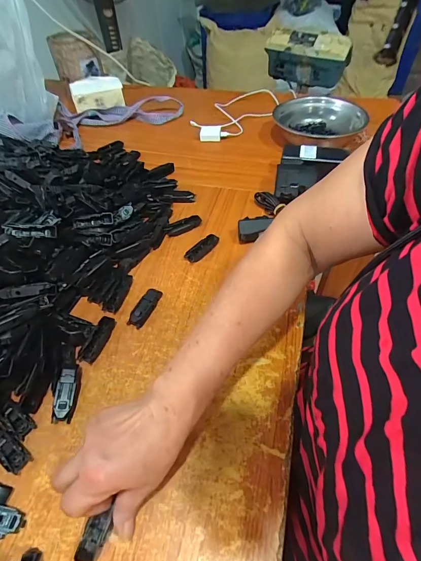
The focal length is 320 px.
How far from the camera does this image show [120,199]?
568 millimetres

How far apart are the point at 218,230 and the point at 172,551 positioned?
0.433 m

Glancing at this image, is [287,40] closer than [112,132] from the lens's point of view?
No

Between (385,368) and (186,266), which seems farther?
(186,266)

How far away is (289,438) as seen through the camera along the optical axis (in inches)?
13.74

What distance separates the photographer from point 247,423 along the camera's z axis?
1.186 feet

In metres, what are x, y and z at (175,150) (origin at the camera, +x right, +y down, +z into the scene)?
(-0.083, -0.306, 0.754)

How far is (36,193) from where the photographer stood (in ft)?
1.724

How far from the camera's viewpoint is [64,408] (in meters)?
0.368

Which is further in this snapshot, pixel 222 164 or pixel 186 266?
pixel 222 164

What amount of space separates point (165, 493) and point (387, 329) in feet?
0.885

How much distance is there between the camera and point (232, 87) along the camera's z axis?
1815mm

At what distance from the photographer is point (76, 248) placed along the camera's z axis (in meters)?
0.481

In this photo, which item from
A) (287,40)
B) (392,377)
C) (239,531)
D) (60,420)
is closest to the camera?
(392,377)

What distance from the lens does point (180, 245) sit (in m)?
0.543

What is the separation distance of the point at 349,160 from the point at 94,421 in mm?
325

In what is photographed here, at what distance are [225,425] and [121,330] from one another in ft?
0.622

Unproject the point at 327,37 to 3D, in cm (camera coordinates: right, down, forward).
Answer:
(34.0, -70.3, 92.7)

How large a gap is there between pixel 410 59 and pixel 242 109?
191.2 centimetres

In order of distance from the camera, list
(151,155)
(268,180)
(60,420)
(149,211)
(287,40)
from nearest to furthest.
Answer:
(60,420)
(149,211)
(268,180)
(151,155)
(287,40)

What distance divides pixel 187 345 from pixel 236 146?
57.3 cm

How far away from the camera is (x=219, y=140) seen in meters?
0.758

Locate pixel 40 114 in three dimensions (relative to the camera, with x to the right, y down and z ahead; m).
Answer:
(-0.413, -0.402, 0.779)
